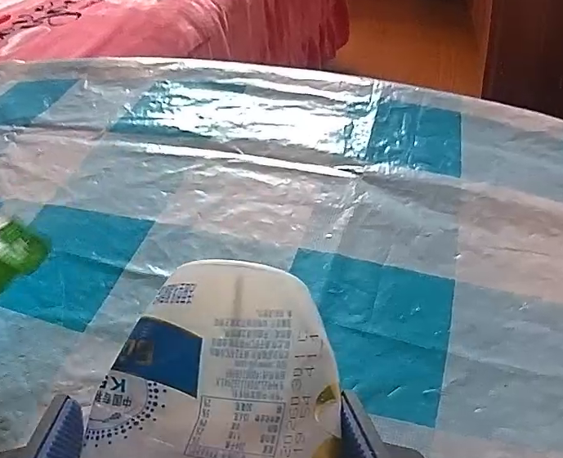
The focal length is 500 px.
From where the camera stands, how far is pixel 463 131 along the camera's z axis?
22.7cm

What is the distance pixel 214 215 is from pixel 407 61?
155.8 centimetres

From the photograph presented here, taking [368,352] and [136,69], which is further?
[136,69]

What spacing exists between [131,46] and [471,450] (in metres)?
0.63

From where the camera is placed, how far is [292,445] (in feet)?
0.32

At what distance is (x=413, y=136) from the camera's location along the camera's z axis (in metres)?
0.22

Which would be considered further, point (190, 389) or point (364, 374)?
point (364, 374)

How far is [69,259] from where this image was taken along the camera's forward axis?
0.579ft

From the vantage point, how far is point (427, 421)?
0.417ft

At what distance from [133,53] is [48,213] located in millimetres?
472

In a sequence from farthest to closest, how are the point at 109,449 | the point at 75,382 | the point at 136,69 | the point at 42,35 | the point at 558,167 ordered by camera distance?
the point at 42,35, the point at 136,69, the point at 558,167, the point at 75,382, the point at 109,449

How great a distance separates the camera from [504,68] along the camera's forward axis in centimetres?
131.8

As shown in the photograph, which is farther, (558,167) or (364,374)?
(558,167)

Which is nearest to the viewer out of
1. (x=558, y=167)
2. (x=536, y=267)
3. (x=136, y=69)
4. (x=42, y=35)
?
(x=536, y=267)

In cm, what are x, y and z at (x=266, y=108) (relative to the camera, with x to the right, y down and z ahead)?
(-0.6, -6.0, 24.6)

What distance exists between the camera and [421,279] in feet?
0.54

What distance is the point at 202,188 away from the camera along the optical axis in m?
0.20

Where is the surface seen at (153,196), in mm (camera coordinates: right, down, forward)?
(-52, -14, 200)

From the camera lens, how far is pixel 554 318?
0.489ft

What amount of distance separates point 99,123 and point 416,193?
16.2 cm

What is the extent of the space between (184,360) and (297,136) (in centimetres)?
14.4

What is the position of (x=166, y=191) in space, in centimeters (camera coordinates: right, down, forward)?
(-4.7, -1.6, 20.2)

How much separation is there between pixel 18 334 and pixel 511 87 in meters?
1.50
